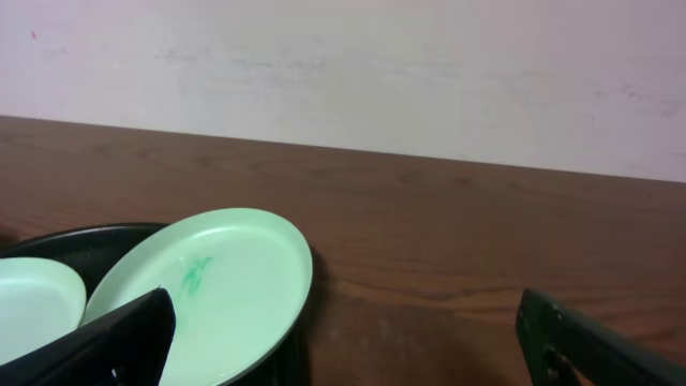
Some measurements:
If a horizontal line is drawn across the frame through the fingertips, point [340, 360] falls below it.
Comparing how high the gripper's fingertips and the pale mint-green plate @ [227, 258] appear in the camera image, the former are lower.
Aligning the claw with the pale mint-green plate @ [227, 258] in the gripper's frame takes 0.105 m left and 0.119 m down.
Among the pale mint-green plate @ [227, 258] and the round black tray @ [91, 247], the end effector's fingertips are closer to the pale mint-green plate.
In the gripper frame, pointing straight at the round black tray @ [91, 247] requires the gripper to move down.
